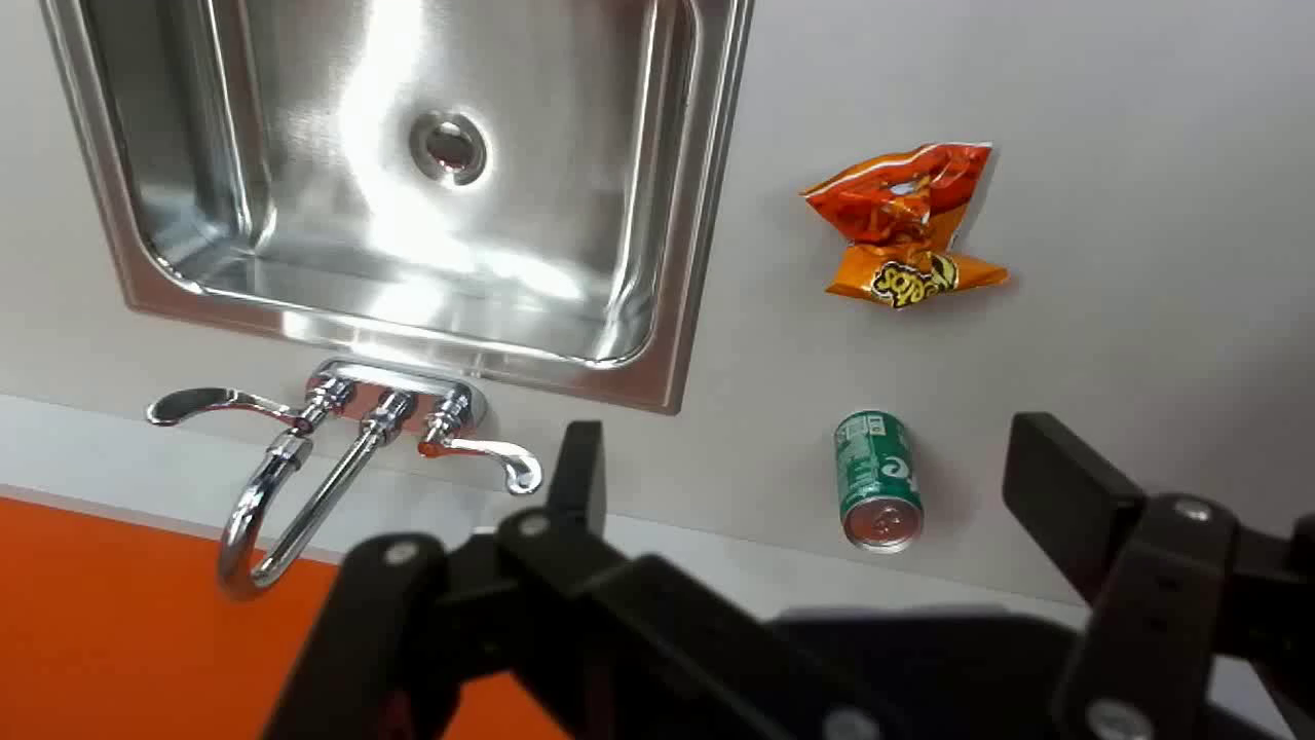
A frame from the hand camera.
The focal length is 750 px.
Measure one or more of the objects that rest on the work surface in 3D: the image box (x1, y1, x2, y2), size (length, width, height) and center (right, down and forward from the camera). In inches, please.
orange chip bag: [802, 144, 1008, 308]; [4.4, 3.5, 2.6]; [6.2, -3.6, 18.7] in
green soda can: [835, 410, 924, 553]; [2.6, 2.2, 3.4]; [6.5, 3.1, 22.4] in

